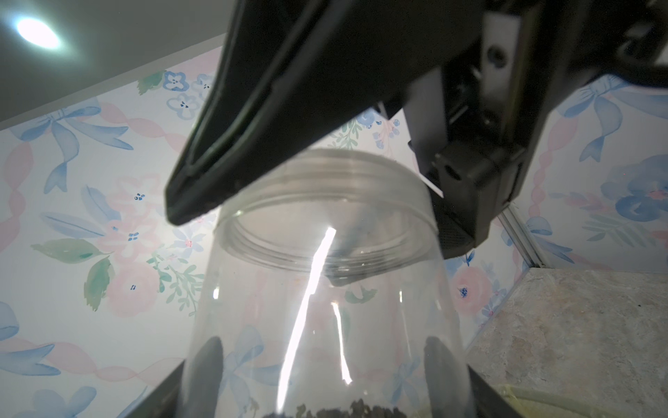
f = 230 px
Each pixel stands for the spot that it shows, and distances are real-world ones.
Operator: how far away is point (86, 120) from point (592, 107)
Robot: Around 989 mm
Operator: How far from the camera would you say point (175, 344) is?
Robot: Around 443 mm
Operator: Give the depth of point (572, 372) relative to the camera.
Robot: Around 414 mm
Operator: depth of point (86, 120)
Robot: Around 458 mm
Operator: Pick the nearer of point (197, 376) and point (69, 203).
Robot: Point (197, 376)
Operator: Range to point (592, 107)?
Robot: Around 452 mm
